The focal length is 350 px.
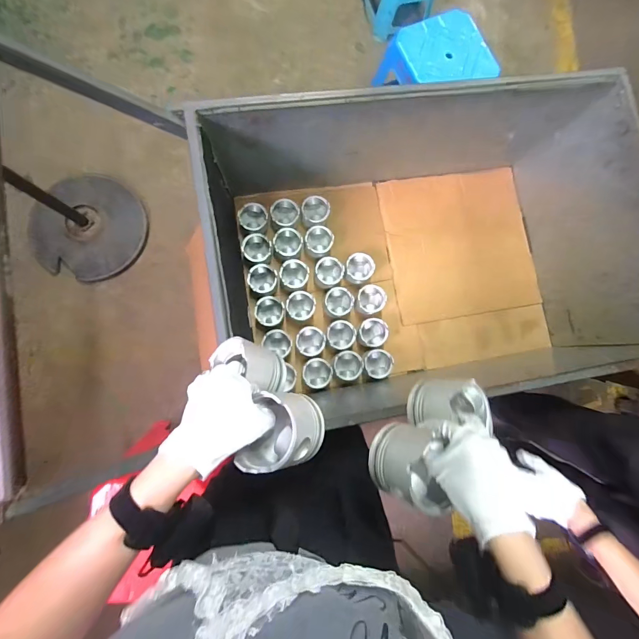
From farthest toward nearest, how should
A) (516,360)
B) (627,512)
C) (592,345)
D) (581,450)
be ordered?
(516,360) → (592,345) → (581,450) → (627,512)

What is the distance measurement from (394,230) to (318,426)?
92.2 cm

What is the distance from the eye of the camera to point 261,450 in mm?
465

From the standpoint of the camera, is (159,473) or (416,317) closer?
(159,473)

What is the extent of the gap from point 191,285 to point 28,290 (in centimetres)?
58.4

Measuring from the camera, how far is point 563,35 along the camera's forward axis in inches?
57.31

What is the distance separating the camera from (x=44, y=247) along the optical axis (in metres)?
1.33

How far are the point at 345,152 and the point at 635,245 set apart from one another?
0.82m

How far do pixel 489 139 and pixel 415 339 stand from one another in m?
0.67

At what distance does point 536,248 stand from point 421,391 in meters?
1.04

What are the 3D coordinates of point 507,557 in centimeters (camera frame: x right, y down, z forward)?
(18.2, 22.8, 33.9)

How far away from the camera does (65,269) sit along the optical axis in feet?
4.54

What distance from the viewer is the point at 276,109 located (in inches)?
31.02

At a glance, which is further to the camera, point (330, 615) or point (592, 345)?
point (592, 345)

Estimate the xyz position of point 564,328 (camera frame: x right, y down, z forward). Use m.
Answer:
(0.834, 0.027, 1.158)

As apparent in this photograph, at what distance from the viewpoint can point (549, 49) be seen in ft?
4.83

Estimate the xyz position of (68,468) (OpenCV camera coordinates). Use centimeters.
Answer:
(-93.7, 55.5, 136.5)

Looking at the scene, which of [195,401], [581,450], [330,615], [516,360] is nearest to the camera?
[330,615]

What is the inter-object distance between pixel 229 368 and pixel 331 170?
81.6 centimetres

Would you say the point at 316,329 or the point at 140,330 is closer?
the point at 316,329

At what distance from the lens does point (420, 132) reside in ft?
3.28

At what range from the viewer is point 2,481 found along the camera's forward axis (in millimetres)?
468

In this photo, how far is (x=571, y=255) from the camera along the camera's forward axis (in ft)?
3.61
